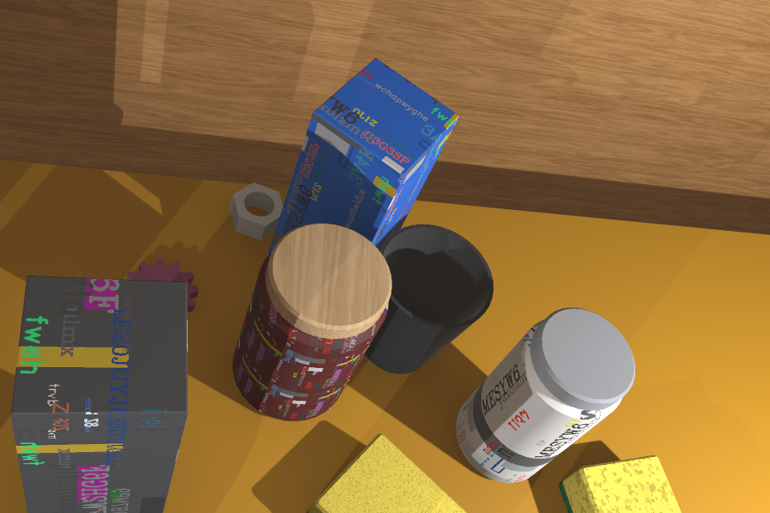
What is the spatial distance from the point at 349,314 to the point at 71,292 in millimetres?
172

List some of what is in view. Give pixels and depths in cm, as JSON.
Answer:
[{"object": "cup", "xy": [431, 292], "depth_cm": 65.3}, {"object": "jar", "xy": [545, 394], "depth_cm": 52.0}]

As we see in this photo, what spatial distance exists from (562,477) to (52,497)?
37.5 centimetres

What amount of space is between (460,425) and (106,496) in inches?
10.70

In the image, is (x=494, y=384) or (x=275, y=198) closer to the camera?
(x=494, y=384)

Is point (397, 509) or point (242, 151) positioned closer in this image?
point (397, 509)

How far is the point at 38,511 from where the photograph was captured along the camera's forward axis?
44.5 centimetres

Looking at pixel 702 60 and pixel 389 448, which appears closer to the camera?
pixel 389 448

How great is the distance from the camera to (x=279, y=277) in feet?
1.635

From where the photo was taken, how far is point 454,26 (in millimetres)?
801

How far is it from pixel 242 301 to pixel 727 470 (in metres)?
0.422

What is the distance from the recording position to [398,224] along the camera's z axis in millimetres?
618

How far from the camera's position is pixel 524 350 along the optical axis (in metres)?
0.535

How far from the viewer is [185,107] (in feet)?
2.805

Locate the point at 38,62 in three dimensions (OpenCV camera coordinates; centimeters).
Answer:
(-32.8, -18.4, 78.5)

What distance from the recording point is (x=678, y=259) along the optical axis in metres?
0.809

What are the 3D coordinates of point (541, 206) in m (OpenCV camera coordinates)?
(0.202, -0.065, 1.071)

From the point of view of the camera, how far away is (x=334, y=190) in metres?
0.544
